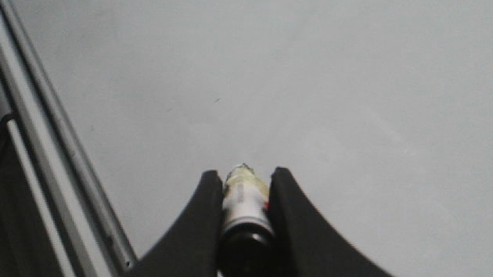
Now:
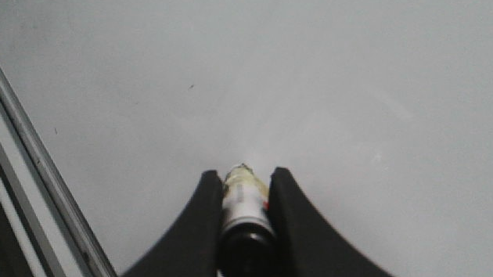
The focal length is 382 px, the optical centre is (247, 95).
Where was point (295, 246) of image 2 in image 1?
on the gripper
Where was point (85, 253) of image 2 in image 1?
[109, 237]
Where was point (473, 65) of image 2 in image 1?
[439, 104]
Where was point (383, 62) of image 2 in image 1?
[371, 95]
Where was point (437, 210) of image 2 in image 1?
[404, 218]
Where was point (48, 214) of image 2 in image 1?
[77, 201]
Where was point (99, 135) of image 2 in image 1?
[131, 135]
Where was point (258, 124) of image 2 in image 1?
[268, 137]
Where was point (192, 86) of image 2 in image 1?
[215, 100]
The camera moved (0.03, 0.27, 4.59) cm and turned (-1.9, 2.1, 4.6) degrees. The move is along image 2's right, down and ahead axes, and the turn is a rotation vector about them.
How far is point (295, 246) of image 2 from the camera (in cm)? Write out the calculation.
In image 1: it moves with the camera, so can't triangulate
Estimated depth ~ 7.3 cm
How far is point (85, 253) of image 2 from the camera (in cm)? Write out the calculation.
In image 1: (109, 237)
Lens distortion: small
With the camera's turn undone = (109, 237) rotated by (1.9, -2.1, -4.6) degrees = (106, 236)
Parallax in x = 106 - 85 = 21 px
Pixels from centre = 106 - 247 = -141 px
Depth = (focal length * move right - pixels from centre * move ahead) / parallax = (382 * 0.03 - (-141) * 4.59) / 21 = (11.46 - (-647.19)) / 21 = 658.65 / 21 = 31.4 cm
